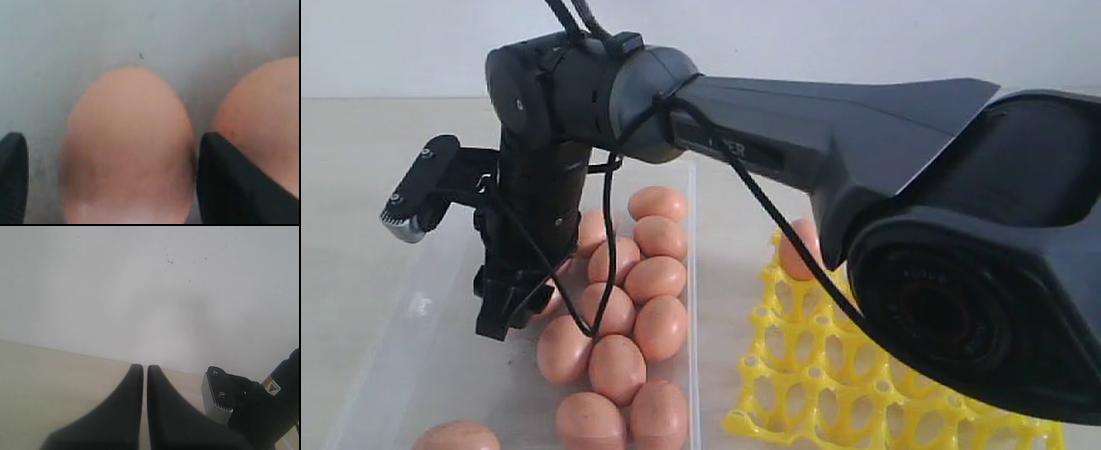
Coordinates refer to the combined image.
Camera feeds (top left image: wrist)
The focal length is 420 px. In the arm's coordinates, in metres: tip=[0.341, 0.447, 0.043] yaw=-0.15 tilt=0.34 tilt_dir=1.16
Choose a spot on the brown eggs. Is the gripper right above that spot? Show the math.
Brown eggs: at (128, 161)
Going straight down, the gripper lands at: (117, 162)
Error right in the image ≈ 0.003 m
Error up in the image ≈ 0.002 m
Image right, in the arm's axes = (cos(yaw), sin(yaw)) = (cos(-0.15), sin(-0.15)) = (0.989, -0.149)
Image up, in the arm's axes = (-sin(yaw), cos(yaw)) = (0.149, 0.989)
Move = error right × image right + error up × image up = 0.003 × (0.989, -0.149) + 0.002 × (0.149, 0.989) = (0.003, 0.002) m
Goal = tip + move = (0.341, 0.447) + (0.003, 0.002) = (0.344, 0.449) m
Length of the move = √(0.003² + 0.002²) = 0.004 m
Lined up (within 0.02 m)? 0.004 < 0.02, so yes
